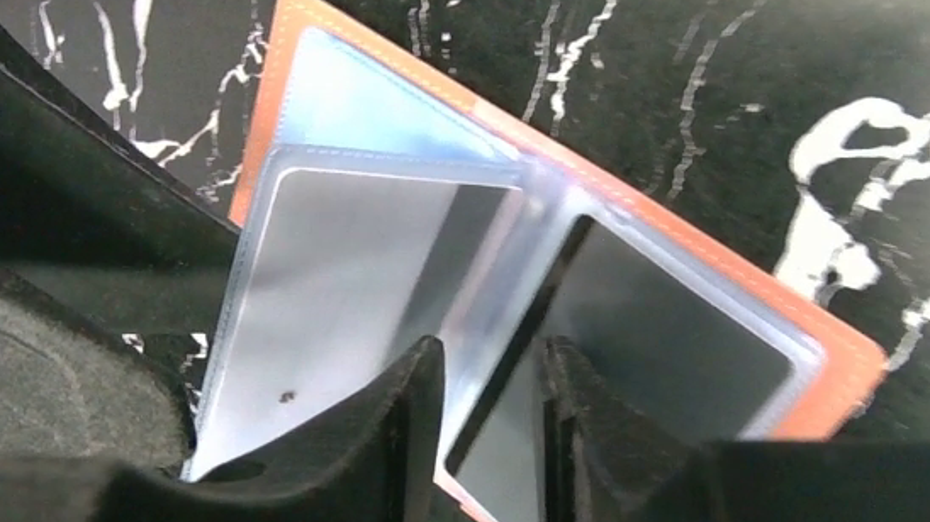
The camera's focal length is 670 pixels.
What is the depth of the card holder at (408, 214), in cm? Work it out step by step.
Real size ≈ 12.0 cm
Edge pixels: (242, 233), (873, 384)
Size in pixels = sqrt((873 - 242)^2 + (384 - 233)^2) = 649 px
Depth = focal length * real size / size in pixels = 670 * 12.0 / 649 = 12.4 cm
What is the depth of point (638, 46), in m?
0.133
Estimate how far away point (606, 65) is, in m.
0.137
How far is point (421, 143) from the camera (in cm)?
15.0
